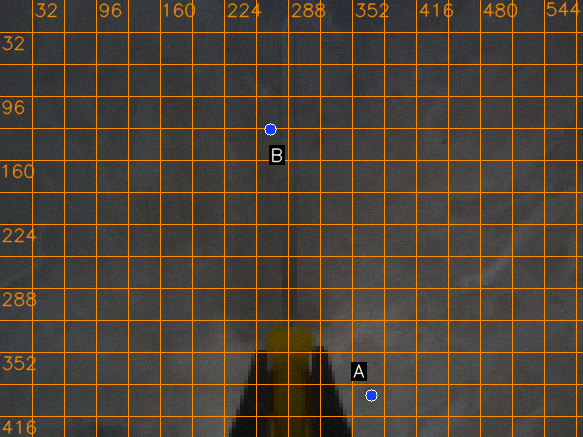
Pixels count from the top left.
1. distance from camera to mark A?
129mm.
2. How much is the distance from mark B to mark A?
138mm.
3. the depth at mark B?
117mm.
